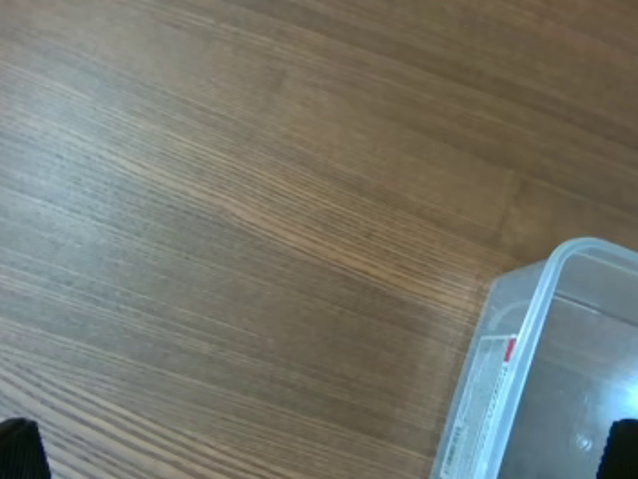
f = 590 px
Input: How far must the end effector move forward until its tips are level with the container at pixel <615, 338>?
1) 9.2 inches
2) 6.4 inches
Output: 1
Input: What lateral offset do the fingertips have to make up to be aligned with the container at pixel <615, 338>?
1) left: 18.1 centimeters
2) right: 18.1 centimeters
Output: 2
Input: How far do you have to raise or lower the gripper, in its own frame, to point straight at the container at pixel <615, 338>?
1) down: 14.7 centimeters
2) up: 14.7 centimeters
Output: 1
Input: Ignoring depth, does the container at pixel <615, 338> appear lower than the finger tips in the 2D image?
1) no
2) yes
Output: 1
